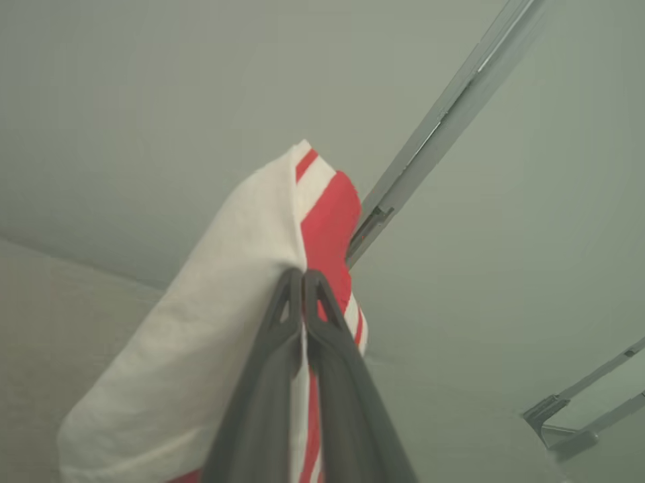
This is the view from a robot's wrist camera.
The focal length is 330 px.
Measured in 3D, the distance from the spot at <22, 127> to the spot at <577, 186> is 36.5 in.
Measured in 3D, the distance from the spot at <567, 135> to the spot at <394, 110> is 12.6 in.
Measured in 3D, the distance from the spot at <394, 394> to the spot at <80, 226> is 21.6 in.
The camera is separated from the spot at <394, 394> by 16.1 in.
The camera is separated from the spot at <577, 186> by 25.3 in.
